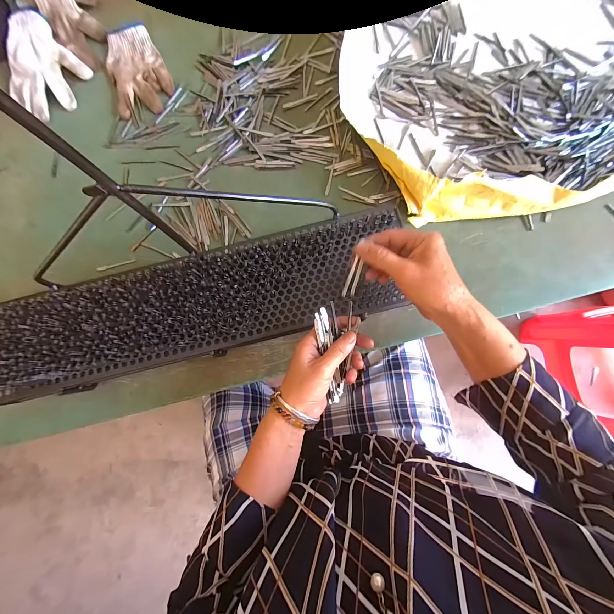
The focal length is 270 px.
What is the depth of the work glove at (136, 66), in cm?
50.6
